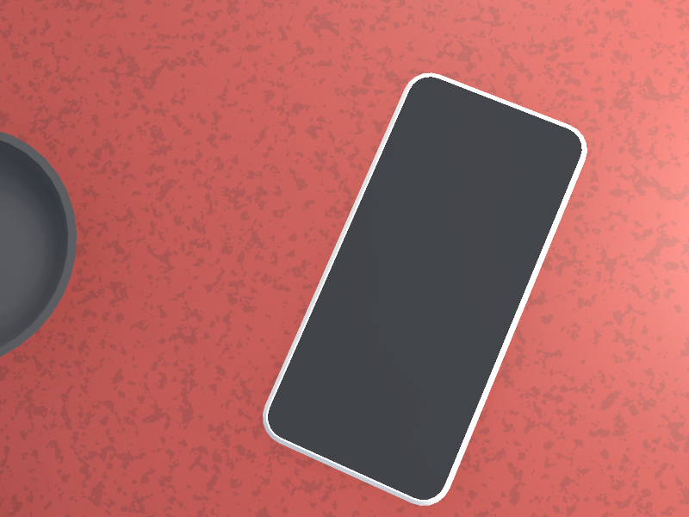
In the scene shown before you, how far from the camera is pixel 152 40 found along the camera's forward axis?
36.9 cm

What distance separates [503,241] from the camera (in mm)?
338

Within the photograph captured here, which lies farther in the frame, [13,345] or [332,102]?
[332,102]

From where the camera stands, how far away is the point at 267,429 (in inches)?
13.19

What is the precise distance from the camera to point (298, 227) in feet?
1.16

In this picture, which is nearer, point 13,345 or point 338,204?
point 13,345

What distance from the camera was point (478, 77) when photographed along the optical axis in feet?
1.17

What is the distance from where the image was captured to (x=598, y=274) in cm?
34.2

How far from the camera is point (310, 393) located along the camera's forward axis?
1.099ft

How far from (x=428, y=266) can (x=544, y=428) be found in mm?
69

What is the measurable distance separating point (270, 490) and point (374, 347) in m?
0.06

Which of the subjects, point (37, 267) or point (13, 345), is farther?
point (37, 267)

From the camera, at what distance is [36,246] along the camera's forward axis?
1.165ft

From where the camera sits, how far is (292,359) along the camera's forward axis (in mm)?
337

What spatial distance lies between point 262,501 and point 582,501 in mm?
111

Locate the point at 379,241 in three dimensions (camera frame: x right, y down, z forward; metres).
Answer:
(0.012, -0.006, 0.342)

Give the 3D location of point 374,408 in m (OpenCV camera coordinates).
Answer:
(0.010, 0.052, 0.332)

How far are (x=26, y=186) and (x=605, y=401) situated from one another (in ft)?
0.73

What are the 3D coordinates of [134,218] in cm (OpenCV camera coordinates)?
(-7.8, -1.5, 35.8)

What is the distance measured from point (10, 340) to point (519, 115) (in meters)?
0.20

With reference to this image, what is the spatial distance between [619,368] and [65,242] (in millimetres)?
200
